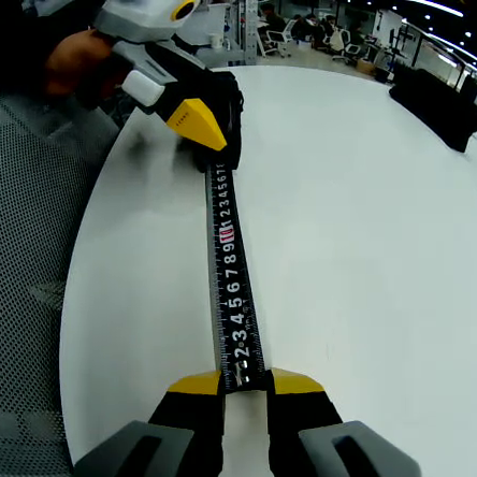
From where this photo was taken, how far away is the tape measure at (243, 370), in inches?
4.5 in, roughly.
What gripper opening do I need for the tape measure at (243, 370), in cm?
Looks like 2.3 cm.
